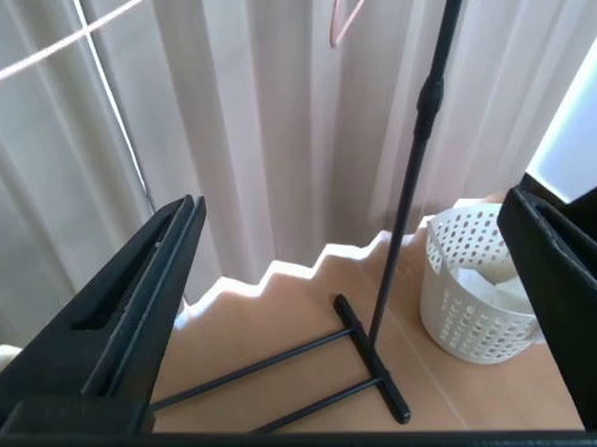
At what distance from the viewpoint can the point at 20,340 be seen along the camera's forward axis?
1.121 metres

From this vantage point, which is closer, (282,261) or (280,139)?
(280,139)

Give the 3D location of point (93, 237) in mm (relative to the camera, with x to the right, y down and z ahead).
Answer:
(-483, 33, 992)

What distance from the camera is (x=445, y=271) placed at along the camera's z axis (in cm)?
94.5

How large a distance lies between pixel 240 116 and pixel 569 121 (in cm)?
121.4

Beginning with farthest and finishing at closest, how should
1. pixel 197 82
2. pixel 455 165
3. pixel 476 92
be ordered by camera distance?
pixel 455 165
pixel 476 92
pixel 197 82

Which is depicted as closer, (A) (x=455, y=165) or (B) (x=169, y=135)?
(B) (x=169, y=135)

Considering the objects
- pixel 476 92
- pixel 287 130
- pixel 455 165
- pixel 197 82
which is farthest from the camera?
pixel 455 165

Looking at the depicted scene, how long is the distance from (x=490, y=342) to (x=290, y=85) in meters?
0.817

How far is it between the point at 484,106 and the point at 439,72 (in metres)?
0.768

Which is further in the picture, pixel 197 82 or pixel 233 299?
pixel 233 299

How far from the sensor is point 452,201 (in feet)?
4.954

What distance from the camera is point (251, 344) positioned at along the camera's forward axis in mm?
1210

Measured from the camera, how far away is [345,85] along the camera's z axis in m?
1.016

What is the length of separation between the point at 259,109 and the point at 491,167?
95.1 centimetres

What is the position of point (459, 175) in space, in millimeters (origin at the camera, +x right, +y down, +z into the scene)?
(572, -171, 1416)

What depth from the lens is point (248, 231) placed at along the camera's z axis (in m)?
1.160

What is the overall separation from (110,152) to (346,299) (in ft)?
2.595

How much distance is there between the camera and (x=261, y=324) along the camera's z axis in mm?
1257

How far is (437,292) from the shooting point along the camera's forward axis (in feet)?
3.392

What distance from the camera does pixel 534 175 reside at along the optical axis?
1618mm

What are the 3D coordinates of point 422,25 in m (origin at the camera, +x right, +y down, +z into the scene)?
(0.295, -0.474, 0.953)

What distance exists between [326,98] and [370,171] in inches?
11.74
